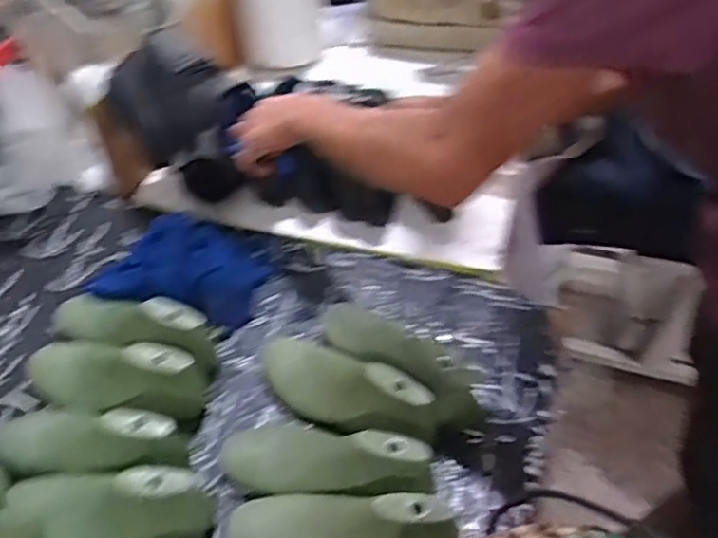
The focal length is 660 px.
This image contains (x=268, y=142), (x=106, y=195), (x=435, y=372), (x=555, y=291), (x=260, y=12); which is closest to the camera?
(x=435, y=372)

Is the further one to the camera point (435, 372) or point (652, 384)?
point (652, 384)

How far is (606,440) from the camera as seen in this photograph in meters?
1.78

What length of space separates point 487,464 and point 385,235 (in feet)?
1.17

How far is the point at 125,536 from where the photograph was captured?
57.1 cm

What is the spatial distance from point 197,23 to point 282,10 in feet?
0.55

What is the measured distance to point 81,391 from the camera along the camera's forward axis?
685 millimetres

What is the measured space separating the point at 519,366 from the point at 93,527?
1.552 feet

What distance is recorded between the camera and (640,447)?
1767 millimetres

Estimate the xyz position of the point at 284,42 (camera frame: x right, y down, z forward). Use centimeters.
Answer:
(-13.2, -40.0, 116.2)

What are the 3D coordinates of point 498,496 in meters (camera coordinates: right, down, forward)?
(0.136, 0.224, 0.663)

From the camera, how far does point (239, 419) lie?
702mm

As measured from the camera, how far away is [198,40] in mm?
1189

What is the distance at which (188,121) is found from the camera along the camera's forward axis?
0.82 m

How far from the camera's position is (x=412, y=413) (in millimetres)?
632

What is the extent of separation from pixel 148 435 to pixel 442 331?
0.35m

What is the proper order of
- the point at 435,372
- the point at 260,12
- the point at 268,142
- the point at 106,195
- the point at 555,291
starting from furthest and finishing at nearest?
the point at 555,291 > the point at 260,12 > the point at 106,195 > the point at 268,142 > the point at 435,372

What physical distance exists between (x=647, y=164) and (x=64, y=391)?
106.6 centimetres

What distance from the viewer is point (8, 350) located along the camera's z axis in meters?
0.75

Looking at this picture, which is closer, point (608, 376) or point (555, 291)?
point (608, 376)

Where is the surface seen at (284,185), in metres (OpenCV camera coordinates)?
(-0.106, -0.118, 0.934)

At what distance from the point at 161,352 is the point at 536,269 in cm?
66.7

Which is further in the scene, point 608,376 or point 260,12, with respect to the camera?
point 608,376
